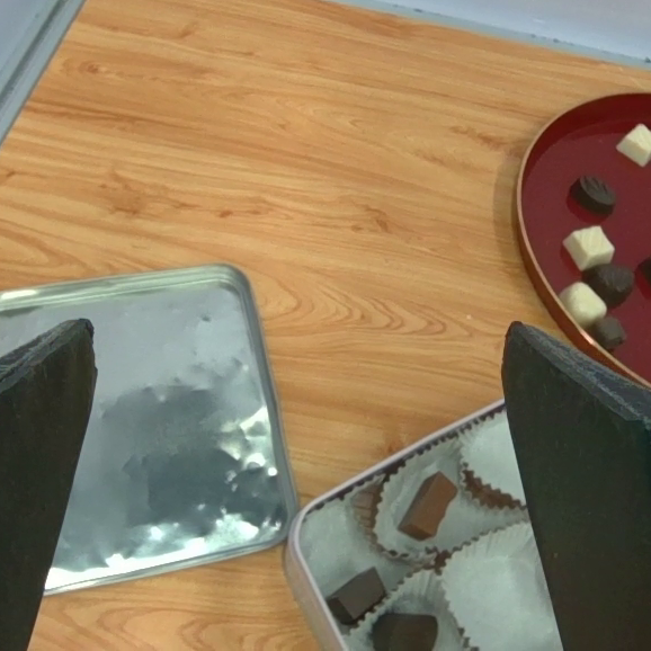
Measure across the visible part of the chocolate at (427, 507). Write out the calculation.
Real size ≈ 3.9 cm
Endpoints: (412, 537), (445, 476)
Size in pixels = √((445 - 412)² + (537 - 476)²) = 69 px
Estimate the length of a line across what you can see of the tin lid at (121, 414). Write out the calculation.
Real size ≈ 18.9 cm
Endpoints: (92, 279), (155, 573)
Size in pixels = √((155 - 92)² + (573 - 279)²) = 301 px
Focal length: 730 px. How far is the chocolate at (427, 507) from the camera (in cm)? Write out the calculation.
Distance = focal length · real size / size in pixels = 730 · 3.9 / 69 = 41.3 cm
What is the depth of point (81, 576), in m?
0.387
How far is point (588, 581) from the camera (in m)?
0.104
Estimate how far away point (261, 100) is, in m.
0.603
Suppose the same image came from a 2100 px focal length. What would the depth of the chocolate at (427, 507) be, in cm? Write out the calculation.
Distance = focal length · real size / size in pixels = 2100 · 3.9 / 69 = 118.7 cm
